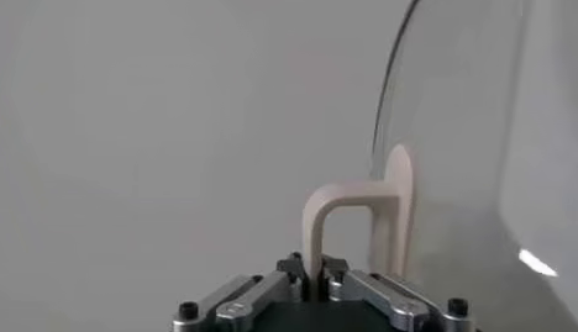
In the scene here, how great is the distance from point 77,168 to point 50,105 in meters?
0.105

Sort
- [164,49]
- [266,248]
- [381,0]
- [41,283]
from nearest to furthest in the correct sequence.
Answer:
[381,0] → [164,49] → [266,248] → [41,283]

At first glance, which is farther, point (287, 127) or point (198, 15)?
point (287, 127)

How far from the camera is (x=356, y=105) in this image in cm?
58.6

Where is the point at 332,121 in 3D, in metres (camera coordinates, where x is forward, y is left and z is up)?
(0.597, -0.064, 0.065)

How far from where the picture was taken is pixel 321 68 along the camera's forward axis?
22.41 inches

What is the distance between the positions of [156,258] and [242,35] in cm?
40.8

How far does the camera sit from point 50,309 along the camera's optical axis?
0.760 metres

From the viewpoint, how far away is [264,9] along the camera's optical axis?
1.786ft

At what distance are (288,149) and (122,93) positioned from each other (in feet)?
0.852

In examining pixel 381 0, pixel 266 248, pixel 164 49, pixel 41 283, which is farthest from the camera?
pixel 41 283

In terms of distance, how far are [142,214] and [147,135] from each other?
0.141 meters

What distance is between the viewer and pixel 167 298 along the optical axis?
736 millimetres

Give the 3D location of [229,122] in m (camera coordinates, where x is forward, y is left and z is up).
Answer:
(0.607, 0.089, 0.064)

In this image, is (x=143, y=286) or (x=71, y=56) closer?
(x=71, y=56)

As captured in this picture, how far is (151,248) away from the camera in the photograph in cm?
69.9

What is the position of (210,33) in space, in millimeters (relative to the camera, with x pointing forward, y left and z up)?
(560, 108, 182)

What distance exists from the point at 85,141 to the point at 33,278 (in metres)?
0.305

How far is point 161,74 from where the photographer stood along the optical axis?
1.921ft

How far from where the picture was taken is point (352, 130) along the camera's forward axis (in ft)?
1.968

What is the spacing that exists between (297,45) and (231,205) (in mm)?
272

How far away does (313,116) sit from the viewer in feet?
1.955

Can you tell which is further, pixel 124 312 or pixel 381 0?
pixel 124 312
